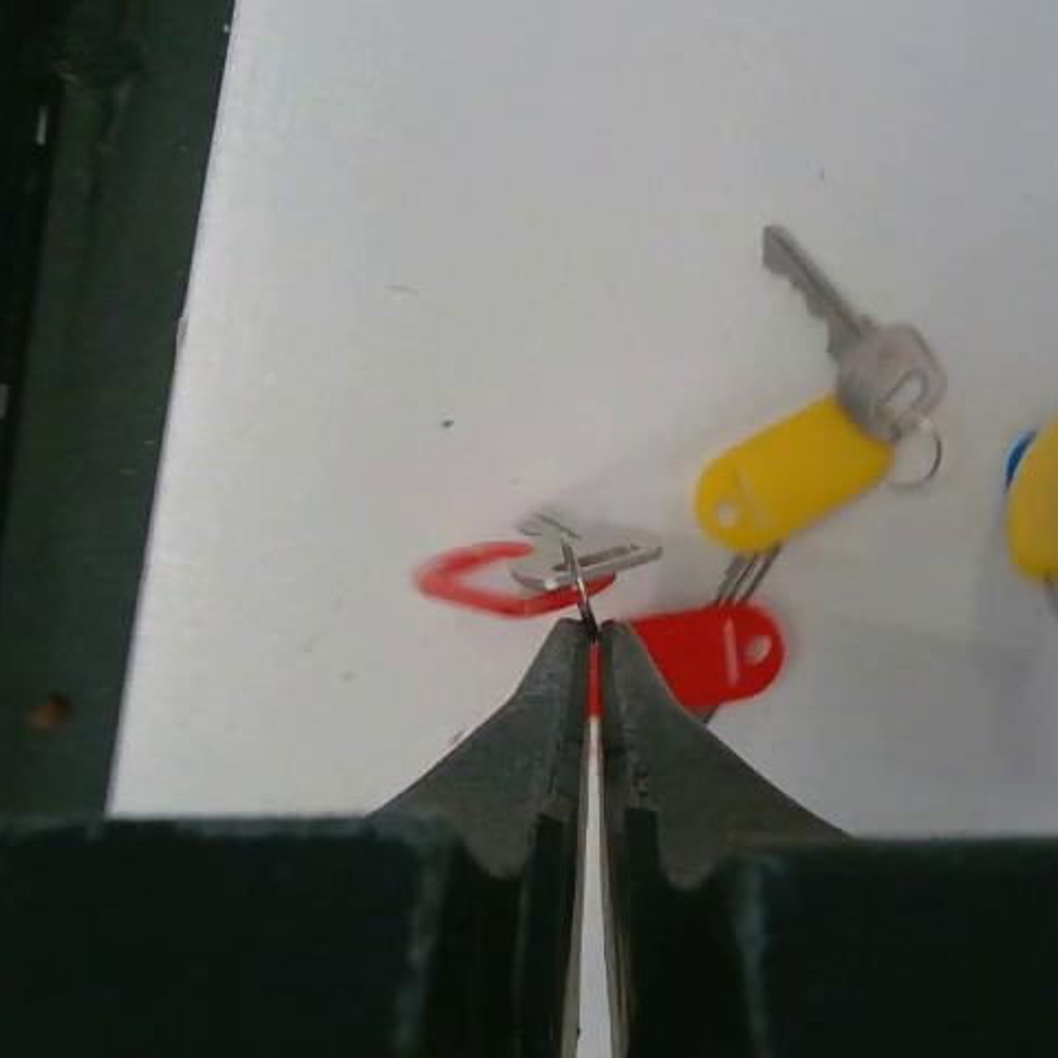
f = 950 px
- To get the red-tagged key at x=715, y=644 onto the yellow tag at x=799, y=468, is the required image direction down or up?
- Up
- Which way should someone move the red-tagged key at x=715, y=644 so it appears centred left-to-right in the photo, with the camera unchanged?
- Left
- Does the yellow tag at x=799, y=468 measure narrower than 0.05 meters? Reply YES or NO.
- YES
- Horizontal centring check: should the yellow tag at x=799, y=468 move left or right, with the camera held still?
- Left
